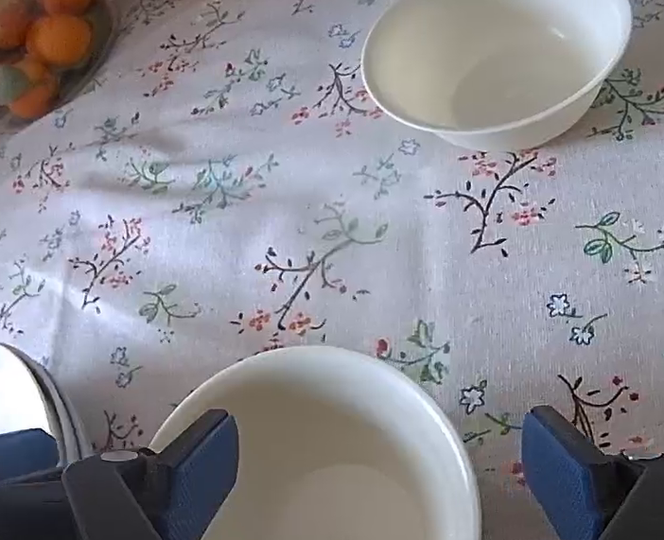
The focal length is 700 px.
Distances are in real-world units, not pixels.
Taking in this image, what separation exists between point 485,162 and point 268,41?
17.6 centimetres

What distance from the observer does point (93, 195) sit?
386mm

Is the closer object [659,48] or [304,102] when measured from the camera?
[659,48]

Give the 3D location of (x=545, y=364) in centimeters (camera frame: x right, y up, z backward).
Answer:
(7.4, -3.3, -23.8)

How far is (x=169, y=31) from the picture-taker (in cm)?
44.9

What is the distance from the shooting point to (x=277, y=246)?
1.032ft

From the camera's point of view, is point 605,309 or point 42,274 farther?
point 42,274

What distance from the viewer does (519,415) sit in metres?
0.232

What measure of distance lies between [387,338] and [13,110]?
0.334 metres

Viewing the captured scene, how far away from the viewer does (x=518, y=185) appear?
0.277 metres

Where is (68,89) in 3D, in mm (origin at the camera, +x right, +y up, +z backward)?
(-186, 125, -460)

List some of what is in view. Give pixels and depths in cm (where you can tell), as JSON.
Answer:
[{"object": "small bowl", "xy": [496, 47], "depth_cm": 31.7}, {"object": "deep bowl", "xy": [330, 482]}]

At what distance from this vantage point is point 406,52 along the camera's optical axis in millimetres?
306

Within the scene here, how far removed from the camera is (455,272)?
27.2 centimetres

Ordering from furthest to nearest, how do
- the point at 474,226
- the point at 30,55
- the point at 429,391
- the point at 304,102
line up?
the point at 30,55 > the point at 304,102 > the point at 474,226 > the point at 429,391

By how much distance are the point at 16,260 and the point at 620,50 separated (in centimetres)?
34.0

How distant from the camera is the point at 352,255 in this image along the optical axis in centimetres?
29.6

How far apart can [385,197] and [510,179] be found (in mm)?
55
